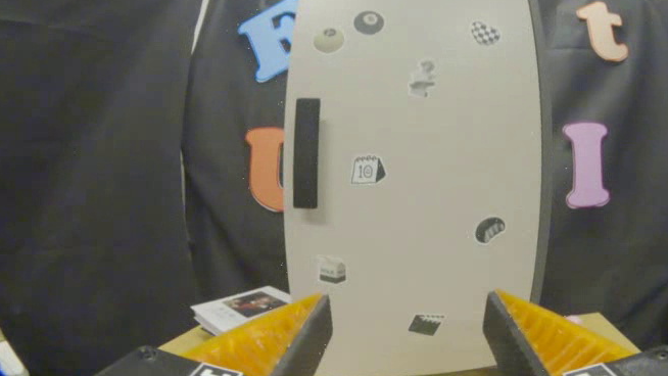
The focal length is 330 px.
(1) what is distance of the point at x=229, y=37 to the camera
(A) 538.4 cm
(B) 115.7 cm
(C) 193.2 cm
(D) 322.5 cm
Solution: (B) 115.7 cm
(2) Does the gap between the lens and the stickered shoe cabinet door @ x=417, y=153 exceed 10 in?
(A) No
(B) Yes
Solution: (B) Yes
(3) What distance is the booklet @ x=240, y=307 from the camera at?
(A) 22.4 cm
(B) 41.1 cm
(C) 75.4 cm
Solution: (C) 75.4 cm
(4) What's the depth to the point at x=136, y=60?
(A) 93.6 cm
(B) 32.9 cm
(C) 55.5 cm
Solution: (A) 93.6 cm
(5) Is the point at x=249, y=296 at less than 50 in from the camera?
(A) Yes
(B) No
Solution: (A) Yes
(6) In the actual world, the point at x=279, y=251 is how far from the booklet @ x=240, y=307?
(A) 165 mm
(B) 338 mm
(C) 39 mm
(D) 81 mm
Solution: (B) 338 mm
